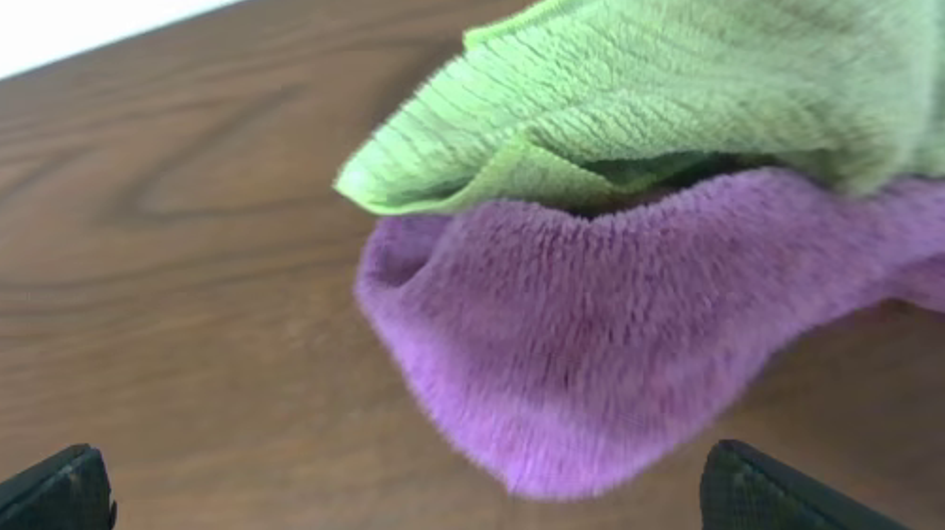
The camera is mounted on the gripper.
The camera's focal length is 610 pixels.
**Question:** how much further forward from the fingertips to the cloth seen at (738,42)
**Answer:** About 0.102 m.

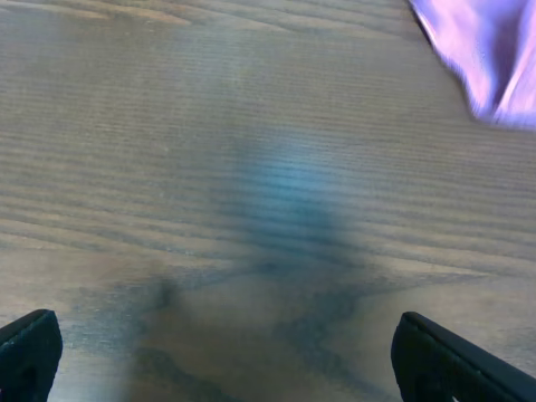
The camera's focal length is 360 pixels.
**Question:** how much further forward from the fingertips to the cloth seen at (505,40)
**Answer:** About 0.224 m.

